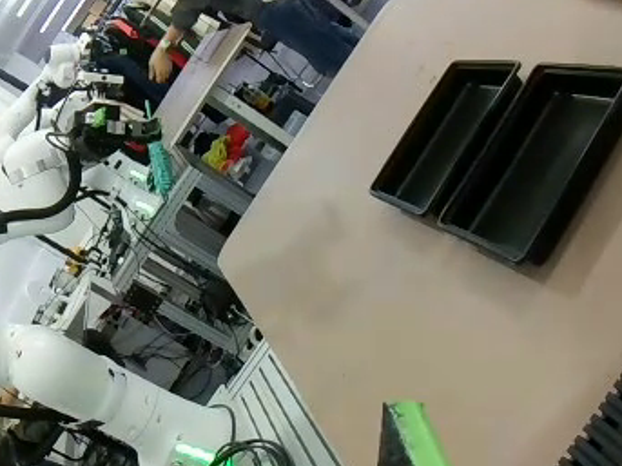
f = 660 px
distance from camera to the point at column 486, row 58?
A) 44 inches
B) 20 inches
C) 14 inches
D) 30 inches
D
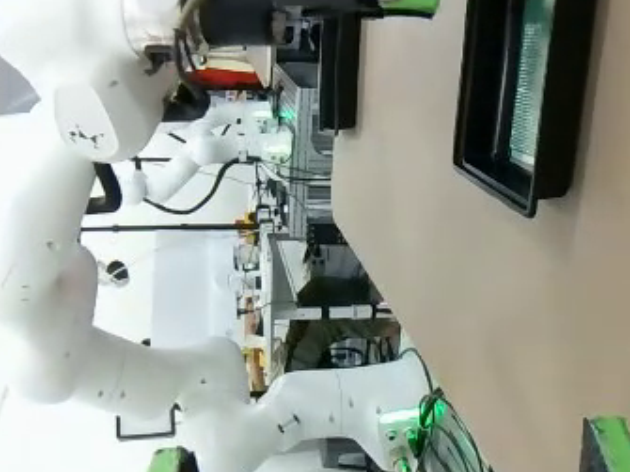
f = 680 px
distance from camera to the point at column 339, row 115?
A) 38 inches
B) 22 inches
A
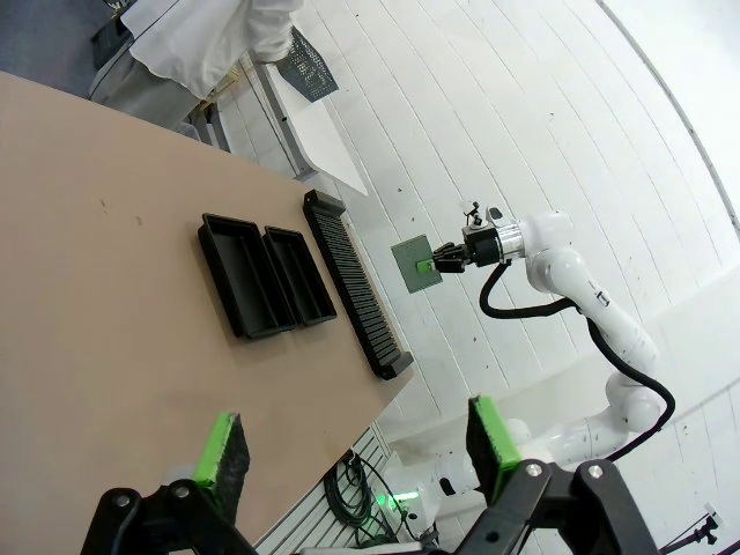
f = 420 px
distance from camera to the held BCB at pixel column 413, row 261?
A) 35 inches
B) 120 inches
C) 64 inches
A
